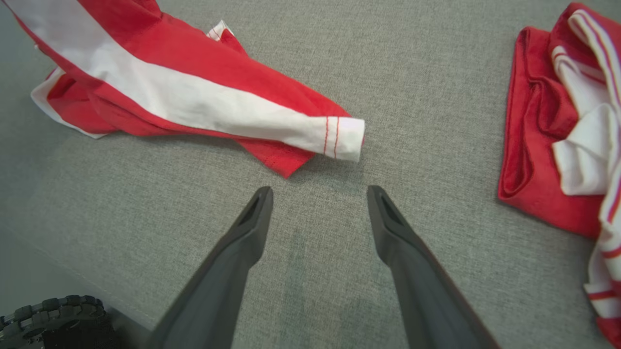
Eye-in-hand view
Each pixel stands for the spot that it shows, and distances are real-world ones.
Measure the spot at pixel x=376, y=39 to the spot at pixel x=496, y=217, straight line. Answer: 14.6 cm.
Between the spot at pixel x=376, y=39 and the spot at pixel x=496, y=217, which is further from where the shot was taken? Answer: The spot at pixel x=376, y=39.
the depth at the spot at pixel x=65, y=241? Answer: 17.0 cm.
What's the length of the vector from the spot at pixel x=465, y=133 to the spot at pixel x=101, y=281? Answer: 25.6 cm.
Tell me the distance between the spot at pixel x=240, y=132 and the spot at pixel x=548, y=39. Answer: 20.9 cm.
